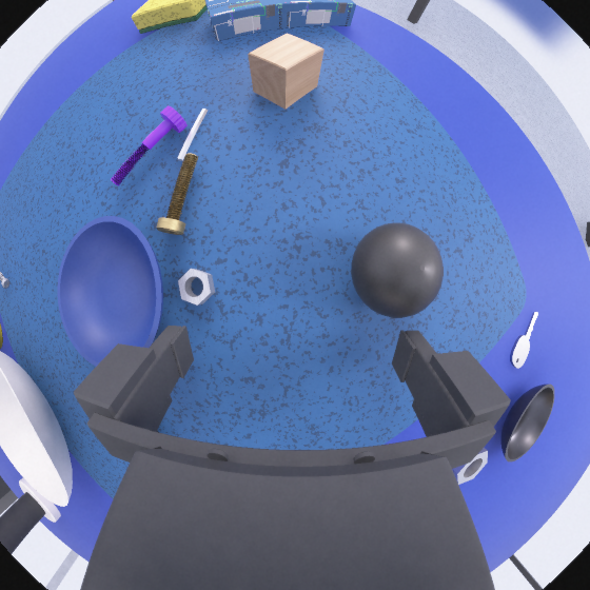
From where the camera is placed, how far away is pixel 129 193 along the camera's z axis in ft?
0.371

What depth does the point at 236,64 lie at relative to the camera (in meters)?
0.110

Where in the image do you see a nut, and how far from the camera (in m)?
(188, 290), 0.113 m

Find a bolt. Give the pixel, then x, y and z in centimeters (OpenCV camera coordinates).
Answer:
[178,198], at (-5.9, -4.9, 10.6)

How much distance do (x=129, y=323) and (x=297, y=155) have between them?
13.4cm

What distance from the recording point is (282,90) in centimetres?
9.7

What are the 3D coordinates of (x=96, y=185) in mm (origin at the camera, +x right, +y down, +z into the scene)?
(-135, -74, 111)

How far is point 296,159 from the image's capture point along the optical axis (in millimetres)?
117

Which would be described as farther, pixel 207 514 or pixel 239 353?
pixel 239 353

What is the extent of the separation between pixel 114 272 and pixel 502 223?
0.262m

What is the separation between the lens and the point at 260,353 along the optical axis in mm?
122

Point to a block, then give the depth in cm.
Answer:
[286,69], 8.0 cm

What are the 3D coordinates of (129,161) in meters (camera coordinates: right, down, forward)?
(-0.097, -0.078, 0.100)

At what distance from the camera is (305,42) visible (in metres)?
0.079

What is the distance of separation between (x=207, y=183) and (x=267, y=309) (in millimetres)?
76

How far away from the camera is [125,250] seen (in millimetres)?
110

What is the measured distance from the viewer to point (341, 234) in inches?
4.74

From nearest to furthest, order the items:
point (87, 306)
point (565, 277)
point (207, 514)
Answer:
1. point (207, 514)
2. point (87, 306)
3. point (565, 277)

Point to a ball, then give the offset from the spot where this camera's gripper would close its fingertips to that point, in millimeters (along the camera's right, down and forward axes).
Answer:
[397, 270], offset (38, -33, -26)

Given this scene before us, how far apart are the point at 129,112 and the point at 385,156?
0.601ft

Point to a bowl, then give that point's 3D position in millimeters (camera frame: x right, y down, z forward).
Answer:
(110, 289), at (-109, -3, 112)
